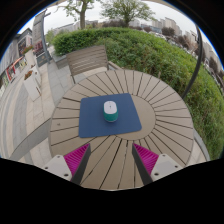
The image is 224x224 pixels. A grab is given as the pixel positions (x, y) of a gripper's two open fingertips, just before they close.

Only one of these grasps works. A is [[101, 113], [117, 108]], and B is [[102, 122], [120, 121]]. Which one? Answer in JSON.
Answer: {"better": "A", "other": "slips"}

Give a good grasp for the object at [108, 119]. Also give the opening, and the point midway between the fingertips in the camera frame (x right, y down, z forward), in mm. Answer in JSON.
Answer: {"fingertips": [[101, 114], [118, 111]], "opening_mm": 73, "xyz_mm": [-8, 4, 374]}

